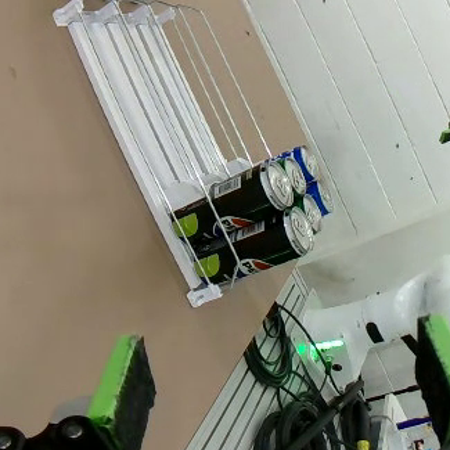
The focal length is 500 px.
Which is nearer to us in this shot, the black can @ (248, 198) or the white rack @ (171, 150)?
the black can
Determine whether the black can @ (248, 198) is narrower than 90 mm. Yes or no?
yes
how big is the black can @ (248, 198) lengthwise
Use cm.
about 14.2 cm
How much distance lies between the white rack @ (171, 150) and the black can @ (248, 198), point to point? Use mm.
about 159 mm
